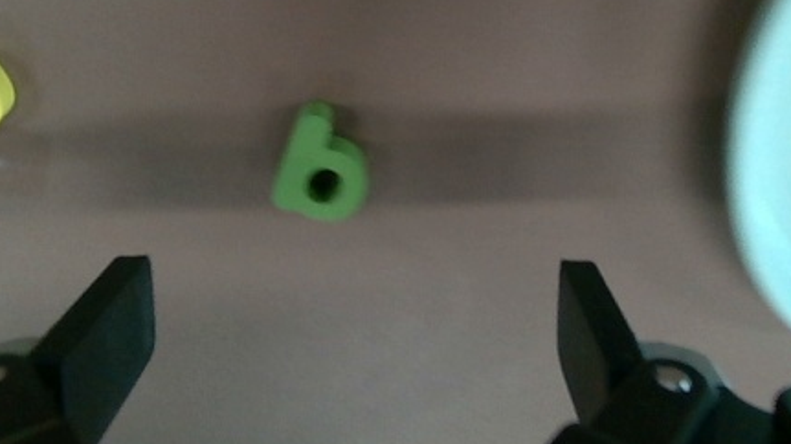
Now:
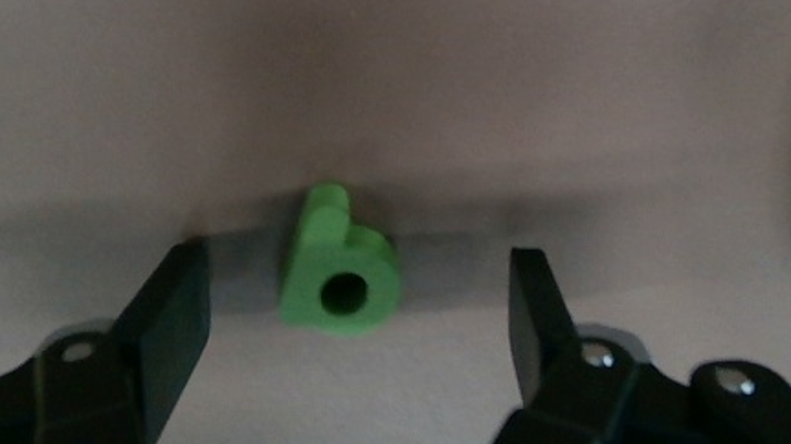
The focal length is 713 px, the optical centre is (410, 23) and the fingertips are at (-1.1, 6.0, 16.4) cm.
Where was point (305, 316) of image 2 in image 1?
[294, 202]
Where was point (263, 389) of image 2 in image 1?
[258, 261]
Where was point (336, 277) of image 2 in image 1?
[319, 172]
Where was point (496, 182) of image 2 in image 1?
[446, 111]
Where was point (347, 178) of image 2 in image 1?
[333, 98]
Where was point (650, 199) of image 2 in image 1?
[563, 134]
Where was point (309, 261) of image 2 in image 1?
[297, 159]
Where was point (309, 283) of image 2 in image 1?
[297, 176]
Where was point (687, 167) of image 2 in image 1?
[590, 111]
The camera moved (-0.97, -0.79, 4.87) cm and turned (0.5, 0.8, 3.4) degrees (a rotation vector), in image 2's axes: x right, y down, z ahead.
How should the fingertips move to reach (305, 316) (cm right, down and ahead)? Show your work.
Same point in image 1: (294, 202)
Lens distortion: small
Without the rotation = (294, 202) rotated by (-0.5, -0.8, -3.4) degrees = (295, 216)
Disparity in y = 216 - 316 = -100 px
Pixels from centre = 216 - 23 = 193 px
Depth = (focal length * move down - pixels from centre * move ahead) / disparity = (713 * (-0.79) - 193 * 4.87) / (-100) = (-563.27 - 939.91) / (-100) = -1503.18 / (-100) = 15.0 cm
Right of the camera = (x - centre x) * depth / focal length = (305 - 410) * 15.0 / 713 = -2.2 cm
Down from the camera = (y - centre y) * depth / focal length = (316 - 23) * 15.0 / 713 = 6.2 cm
Offset = (right, down, depth) - fingertips = (-2.2, 6.2, 15.0) - (-1.1, 6.0, 16.4) = (-1.1, 0.2, -1.4) cm
Between the fingers? yes
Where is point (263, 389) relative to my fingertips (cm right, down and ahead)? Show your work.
Same point in image 1: (258, 261)
Lens distortion: small
Without the rotation = (258, 261) rotated by (-0.5, -0.8, -3.4) degrees = (262, 278)
Disparity in y = 278 - 389 = -111 px
Pixels from centre = 278 - 23 = 255 px
Depth = (focal length * move down - pixels from centre * move ahead) / disparity = (713 * (-0.79) - 255 * 4.87) / (-111) = (-563.27 - 1241.85) / (-111) = -1805.12 / (-111) = 16.3 cm
Right of the camera = (x - centre x) * depth / focal length = (263 - 410) * 16.3 / 713 = -3.4 cm
Down from the camera = (y - centre y) * depth / focal length = (389 - 23) * 16.3 / 713 = 8.4 cm
Offset = (right, down, depth) - fingertips = (-3.4, 8.4, 16.3) - (-1.1, 6.0, 16.4) = (-2.3, 2.4, -0.1) cm
Between the fingers? no
